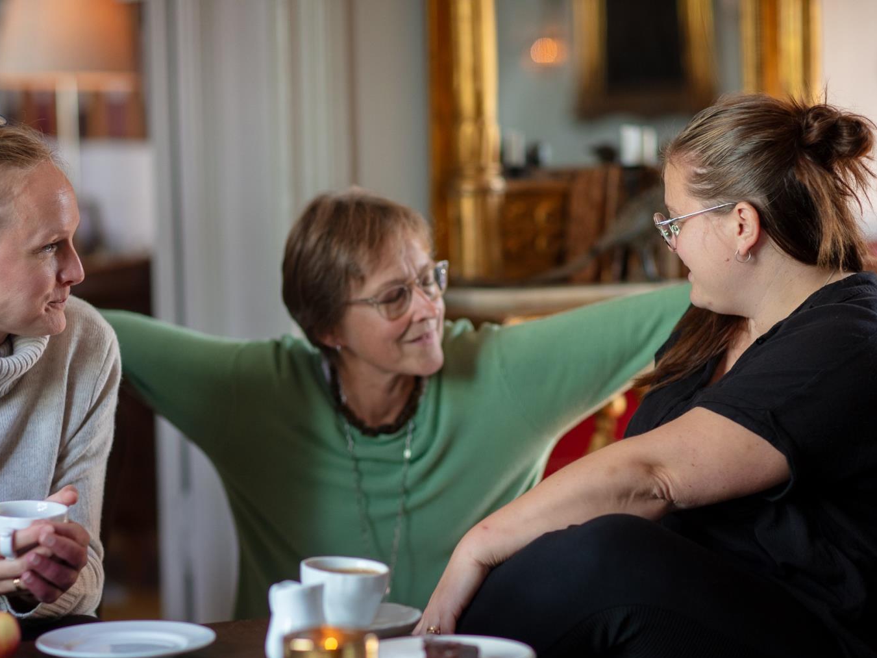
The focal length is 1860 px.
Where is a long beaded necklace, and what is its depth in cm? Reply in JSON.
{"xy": [358, 478], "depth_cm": 263.1}
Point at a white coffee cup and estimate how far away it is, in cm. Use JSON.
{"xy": [348, 587], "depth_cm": 180.5}
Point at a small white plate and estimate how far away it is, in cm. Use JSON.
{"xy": [124, 642], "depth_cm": 191.4}
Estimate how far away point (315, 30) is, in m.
3.321
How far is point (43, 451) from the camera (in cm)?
228.1
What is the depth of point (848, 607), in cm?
203.1
